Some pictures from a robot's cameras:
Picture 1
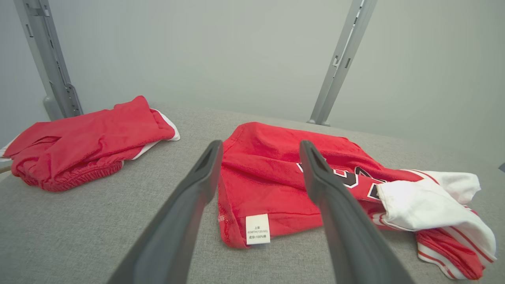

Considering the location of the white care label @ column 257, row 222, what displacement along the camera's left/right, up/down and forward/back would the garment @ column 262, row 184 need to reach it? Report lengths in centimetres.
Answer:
0.9 cm left, 2.8 cm down, 5.6 cm back
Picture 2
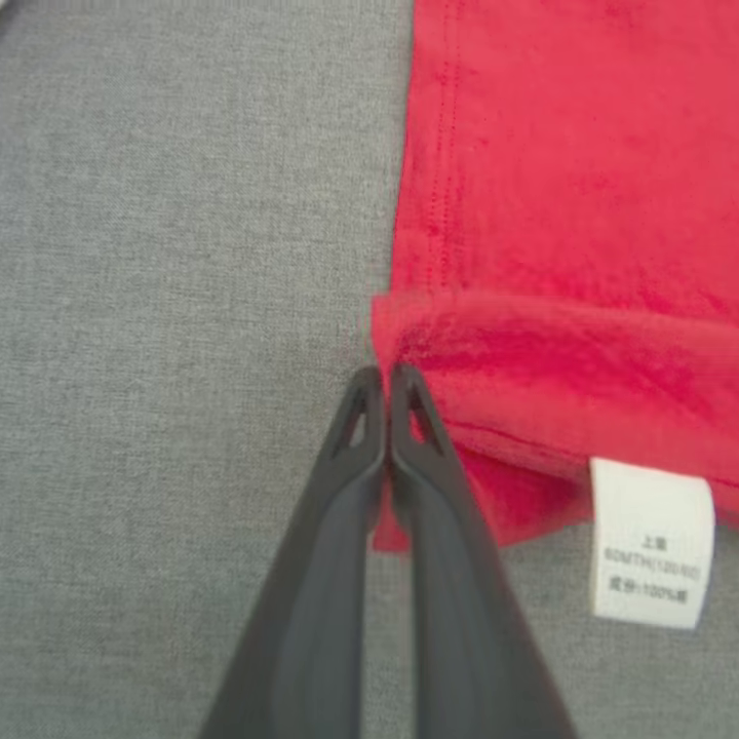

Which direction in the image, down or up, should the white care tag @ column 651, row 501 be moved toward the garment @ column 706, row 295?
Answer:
Up
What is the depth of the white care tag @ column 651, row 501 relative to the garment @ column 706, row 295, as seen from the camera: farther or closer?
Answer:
Closer
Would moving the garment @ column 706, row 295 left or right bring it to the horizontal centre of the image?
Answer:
Left
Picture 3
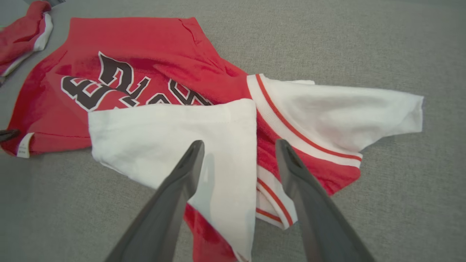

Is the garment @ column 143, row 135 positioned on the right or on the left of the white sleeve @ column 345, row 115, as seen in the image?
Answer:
Left
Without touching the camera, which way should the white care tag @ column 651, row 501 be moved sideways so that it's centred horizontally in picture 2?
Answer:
Left
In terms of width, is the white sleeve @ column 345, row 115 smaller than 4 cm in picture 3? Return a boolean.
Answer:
False
